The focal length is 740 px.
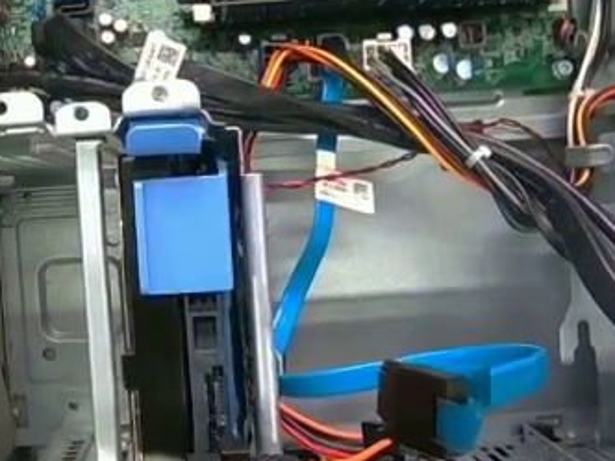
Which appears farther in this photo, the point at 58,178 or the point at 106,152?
the point at 58,178

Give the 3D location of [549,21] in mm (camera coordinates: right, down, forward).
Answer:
(99, -88, 322)

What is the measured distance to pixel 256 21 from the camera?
29.9 cm

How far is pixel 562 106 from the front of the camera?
327mm

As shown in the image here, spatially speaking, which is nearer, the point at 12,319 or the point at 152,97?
the point at 152,97

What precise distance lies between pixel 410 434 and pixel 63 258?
18.1 cm

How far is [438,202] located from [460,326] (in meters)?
0.06

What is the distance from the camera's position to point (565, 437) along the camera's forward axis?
1.109ft

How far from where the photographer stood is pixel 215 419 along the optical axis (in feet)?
0.56

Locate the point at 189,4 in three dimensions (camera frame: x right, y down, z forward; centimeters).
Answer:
(-4.7, -9.1, 29.0)

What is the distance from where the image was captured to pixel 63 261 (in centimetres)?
30.8

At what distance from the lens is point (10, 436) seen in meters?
0.29

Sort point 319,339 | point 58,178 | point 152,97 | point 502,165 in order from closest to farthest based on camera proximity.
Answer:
point 152,97, point 502,165, point 58,178, point 319,339

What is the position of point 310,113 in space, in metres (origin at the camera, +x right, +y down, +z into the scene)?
(0.000, -0.039, 0.249)

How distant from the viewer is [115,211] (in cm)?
16.7

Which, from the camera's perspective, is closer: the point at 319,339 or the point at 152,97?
the point at 152,97

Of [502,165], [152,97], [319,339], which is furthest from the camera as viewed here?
[319,339]

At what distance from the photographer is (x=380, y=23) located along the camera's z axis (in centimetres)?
30.5

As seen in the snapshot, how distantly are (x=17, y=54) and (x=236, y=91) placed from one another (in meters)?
0.11

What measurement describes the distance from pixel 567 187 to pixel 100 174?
0.531ft

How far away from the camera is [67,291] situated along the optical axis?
1.013 ft

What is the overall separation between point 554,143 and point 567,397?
0.11m
